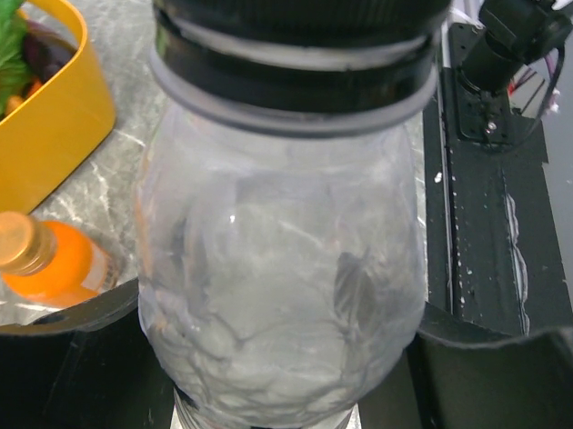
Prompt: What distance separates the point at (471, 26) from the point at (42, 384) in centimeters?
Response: A string stretched from the point at (471, 26) to the point at (42, 384) would measure 62.3 centimetres.

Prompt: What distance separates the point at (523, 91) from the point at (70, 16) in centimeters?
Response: A string stretched from the point at (523, 91) to the point at (70, 16) would measure 54.1 centimetres.

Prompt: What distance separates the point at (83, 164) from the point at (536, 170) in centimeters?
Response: A string stretched from the point at (83, 164) to the point at (536, 170) would measure 52.5 centimetres.

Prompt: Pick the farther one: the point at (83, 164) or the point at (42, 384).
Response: Measured from the camera, the farther of the point at (83, 164) and the point at (42, 384) is the point at (83, 164).

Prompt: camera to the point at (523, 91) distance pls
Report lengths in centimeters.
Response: Measured from the camera, the point at (523, 91) is 47.7 centimetres away.

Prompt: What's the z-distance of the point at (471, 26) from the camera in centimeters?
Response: From where the picture was taken, the point at (471, 26) is about 50.9 centimetres away.

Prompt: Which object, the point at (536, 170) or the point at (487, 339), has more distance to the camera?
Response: Of the pair the point at (536, 170) and the point at (487, 339), the one farther out is the point at (536, 170).

